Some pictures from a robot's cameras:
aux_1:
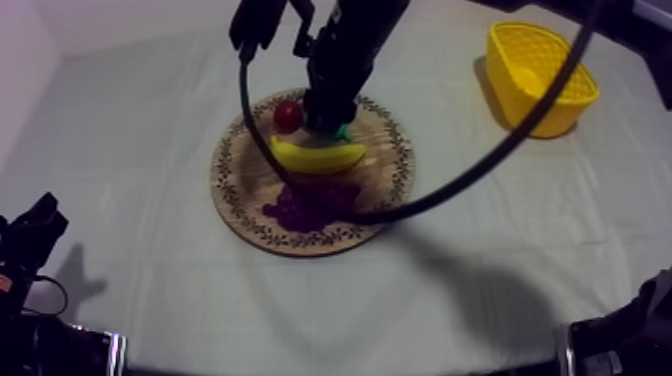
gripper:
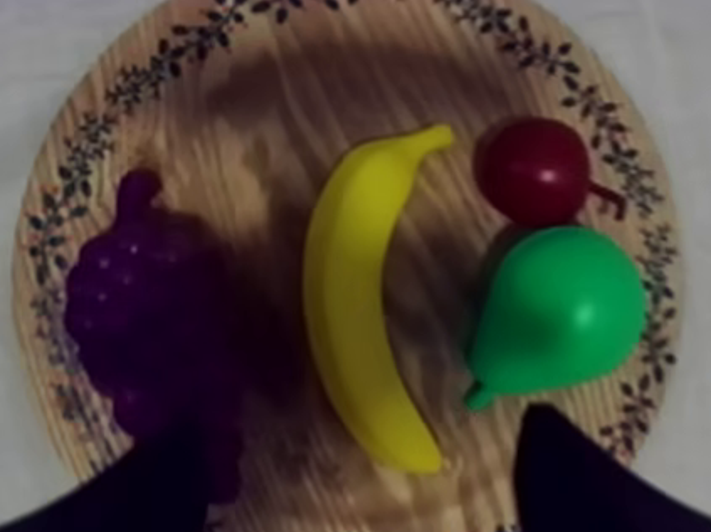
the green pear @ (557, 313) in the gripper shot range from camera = 24.2 cm
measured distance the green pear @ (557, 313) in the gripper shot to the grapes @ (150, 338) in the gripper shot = 14.9 cm
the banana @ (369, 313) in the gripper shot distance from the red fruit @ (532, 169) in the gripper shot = 8.5 cm
